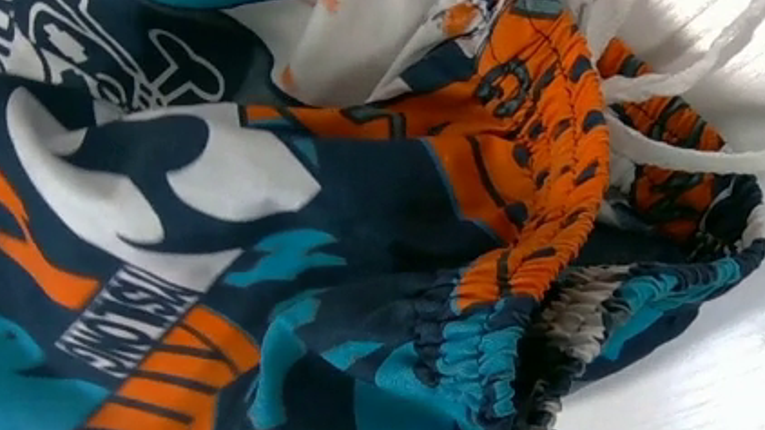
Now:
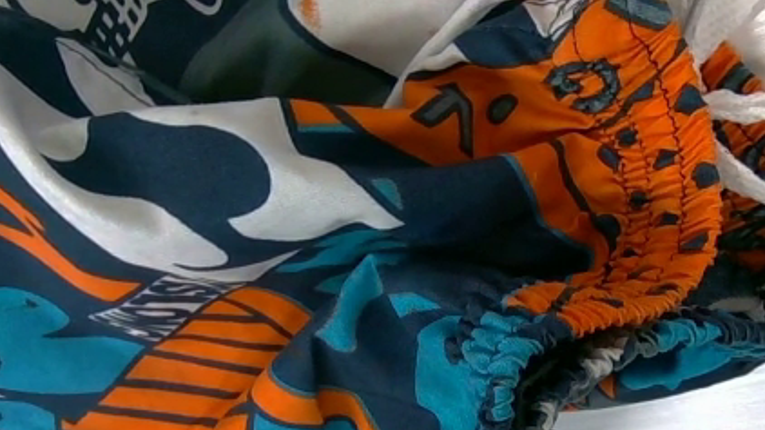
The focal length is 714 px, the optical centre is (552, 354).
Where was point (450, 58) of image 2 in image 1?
[396, 89]
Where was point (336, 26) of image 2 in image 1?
[309, 86]
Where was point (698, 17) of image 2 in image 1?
[587, 20]
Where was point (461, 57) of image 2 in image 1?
[405, 87]
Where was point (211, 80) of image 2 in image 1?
hidden
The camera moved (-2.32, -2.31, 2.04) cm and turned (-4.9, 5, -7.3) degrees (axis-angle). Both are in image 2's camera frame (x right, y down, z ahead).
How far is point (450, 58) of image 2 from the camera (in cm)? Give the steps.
Same point in image 1: (396, 89)
Lens distortion: small
Without the rotation = (396, 89) rotated by (4.9, -5, 7.3) degrees = (364, -13)
Parallax in x = 364 − 450 = -86 px
Pixels from centre = 364 − 552 = -188 px
Depth = (focal length × move right − pixels from centre × move ahead) / parallax = (714 × (-2.32) − (-188) × 2.04) / (-86) = (-1656.48 − (-383.52)) / (-86) = -1272.96 / (-86) = 14.8 cm
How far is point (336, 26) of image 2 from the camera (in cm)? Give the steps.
Same point in image 1: (309, 86)
Lens distortion: small
Without the rotation = (309, 86) rotated by (4.9, -5, 7.3) degrees = (269, -32)
Parallax in x = 269 − 336 = -67 px
Pixels from centre = 269 − 552 = -283 px
Depth = (focal length × move right − pixels from centre × move ahead) / parallax = (714 × (-2.32) − (-283) × 2.04) / (-67) = (-1656.48 − (-577.32)) / (-67) = -1079.16 / (-67) = 16.1 cm
